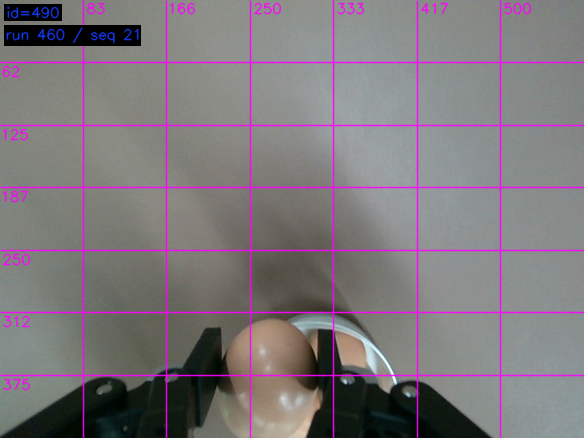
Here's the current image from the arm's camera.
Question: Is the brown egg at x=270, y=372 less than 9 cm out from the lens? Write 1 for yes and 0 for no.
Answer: 0

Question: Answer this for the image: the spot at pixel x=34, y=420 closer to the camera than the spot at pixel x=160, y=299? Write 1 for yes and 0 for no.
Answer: 1

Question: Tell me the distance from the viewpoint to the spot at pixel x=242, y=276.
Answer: Around 30.9 cm

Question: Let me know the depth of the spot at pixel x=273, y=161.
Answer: Around 29.1 cm

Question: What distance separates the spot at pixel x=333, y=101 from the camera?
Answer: Around 27.9 cm

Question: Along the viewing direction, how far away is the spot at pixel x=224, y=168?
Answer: Around 29.6 cm

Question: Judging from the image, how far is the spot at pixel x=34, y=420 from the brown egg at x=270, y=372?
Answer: Around 7.5 cm

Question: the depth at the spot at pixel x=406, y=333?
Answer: Around 30.0 cm

